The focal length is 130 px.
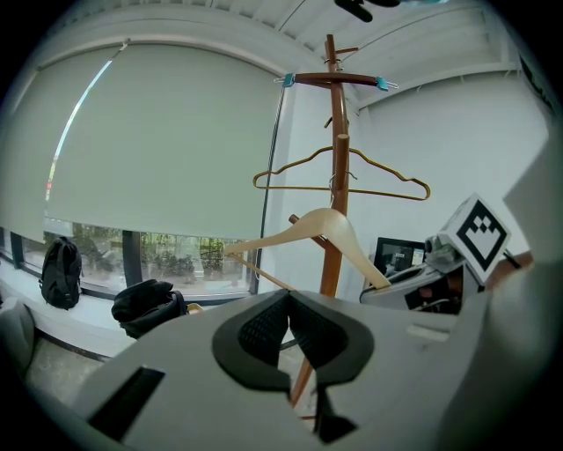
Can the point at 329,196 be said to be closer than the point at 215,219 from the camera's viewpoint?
No

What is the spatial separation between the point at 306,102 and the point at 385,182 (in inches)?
42.52

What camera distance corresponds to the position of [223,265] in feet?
3.27

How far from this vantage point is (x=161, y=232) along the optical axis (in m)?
0.62

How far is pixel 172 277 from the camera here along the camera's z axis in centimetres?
79.2

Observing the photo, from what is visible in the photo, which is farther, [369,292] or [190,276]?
[190,276]

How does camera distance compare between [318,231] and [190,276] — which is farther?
[190,276]

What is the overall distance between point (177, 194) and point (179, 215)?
0.13 meters

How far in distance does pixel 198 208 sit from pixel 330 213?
31.39 inches

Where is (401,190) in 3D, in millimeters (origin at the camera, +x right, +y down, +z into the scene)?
(1146, -331, 1021)

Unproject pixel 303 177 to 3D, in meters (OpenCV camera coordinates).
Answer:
(0.133, -0.324, 0.875)

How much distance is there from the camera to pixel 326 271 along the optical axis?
23.0 cm

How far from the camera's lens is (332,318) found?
0.195ft

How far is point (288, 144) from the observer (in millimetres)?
815

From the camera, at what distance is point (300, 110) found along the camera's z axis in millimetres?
836

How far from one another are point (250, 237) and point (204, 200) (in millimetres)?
389

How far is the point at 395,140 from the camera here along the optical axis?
1033 millimetres
